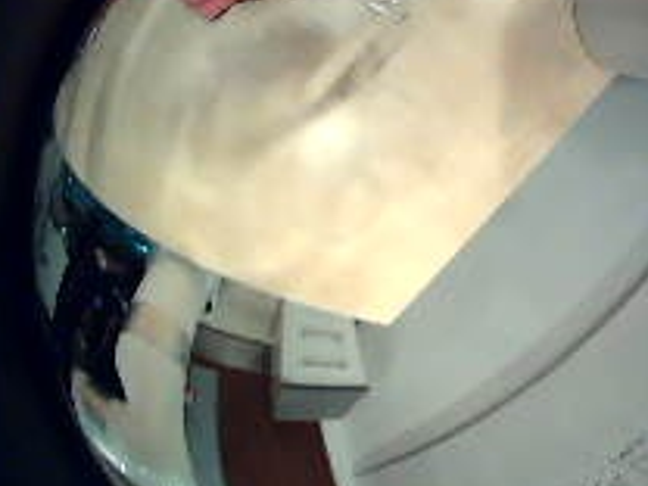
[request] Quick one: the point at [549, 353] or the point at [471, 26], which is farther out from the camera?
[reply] The point at [549, 353]
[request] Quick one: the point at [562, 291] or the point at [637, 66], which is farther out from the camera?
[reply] The point at [562, 291]
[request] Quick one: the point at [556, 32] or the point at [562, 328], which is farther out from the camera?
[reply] The point at [562, 328]
